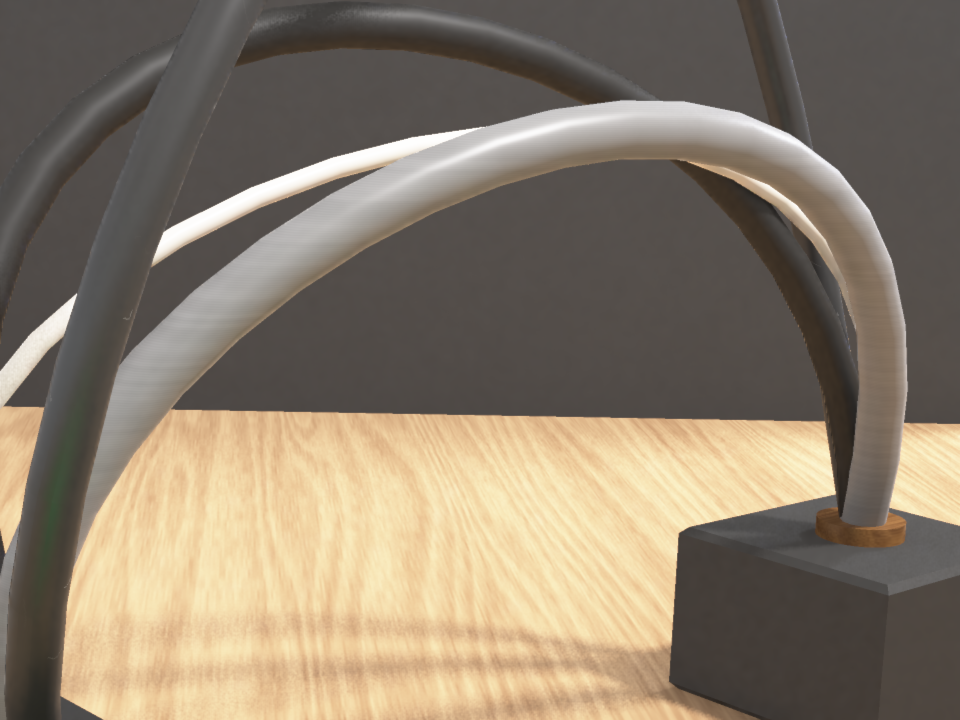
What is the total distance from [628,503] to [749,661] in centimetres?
23.4

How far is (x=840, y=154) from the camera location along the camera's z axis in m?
0.911

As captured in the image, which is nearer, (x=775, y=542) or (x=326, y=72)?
(x=775, y=542)

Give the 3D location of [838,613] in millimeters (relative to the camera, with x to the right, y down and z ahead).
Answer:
(94, 66, 500)

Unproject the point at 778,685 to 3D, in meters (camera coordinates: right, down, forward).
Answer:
(0.081, 0.088, 0.517)

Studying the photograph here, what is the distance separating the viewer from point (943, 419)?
3.088ft

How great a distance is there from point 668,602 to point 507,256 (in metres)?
0.304

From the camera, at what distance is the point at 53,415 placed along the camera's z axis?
31.3 centimetres

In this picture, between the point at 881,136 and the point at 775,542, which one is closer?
the point at 775,542

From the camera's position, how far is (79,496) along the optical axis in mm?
318

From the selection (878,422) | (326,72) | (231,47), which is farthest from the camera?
(326,72)

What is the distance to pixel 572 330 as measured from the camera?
910 millimetres

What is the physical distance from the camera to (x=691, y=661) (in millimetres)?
540

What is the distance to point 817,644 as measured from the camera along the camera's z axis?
1.661 ft

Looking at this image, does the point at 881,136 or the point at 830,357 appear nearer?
the point at 830,357

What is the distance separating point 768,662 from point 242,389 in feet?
1.402

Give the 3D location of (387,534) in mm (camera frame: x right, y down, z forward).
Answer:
(-34, 64, 695)

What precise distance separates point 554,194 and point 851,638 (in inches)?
16.98

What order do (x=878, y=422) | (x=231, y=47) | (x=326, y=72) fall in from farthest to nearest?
(x=326, y=72) > (x=878, y=422) > (x=231, y=47)

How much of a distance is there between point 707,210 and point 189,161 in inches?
24.17

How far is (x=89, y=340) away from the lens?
12.19 inches

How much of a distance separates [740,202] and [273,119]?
0.426 meters

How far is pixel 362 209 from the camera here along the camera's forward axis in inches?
14.47
